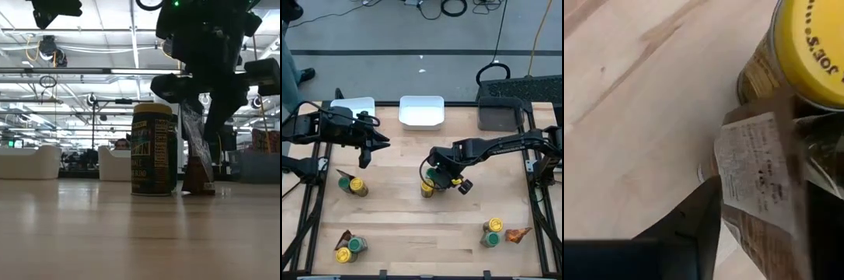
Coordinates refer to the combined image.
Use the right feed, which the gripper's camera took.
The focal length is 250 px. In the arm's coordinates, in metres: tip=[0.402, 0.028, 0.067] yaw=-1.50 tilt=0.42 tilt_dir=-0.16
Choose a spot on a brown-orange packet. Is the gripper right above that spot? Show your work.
Brown-orange packet: at (759, 171)
Going straight down, the gripper lands at: (748, 184)
Gap right in the picture ~ -0.001 m
Gap up in the picture ~ 0.007 m
Picture right, in the arm's axes = (cos(yaw), sin(yaw)) = (cos(-1.50), sin(-1.50)) = (0.071, -0.997)
Picture up, in the arm's axes = (-sin(yaw), cos(yaw)) = (0.997, 0.071)
Move = gap right * picture right + gap up * picture up = -0.001 * (0.071, -0.997) + 0.007 * (0.997, 0.071) = (0.007, 0.001) m
Target = tip + move = (0.402, 0.028) + (0.007, 0.001) = (0.409, 0.029) m
Length of the move = sqrt(0.007**2 + 0.001**2) = 0.007 m
Lined up (within 0.02 m)? 0.007 < 0.02, so yes
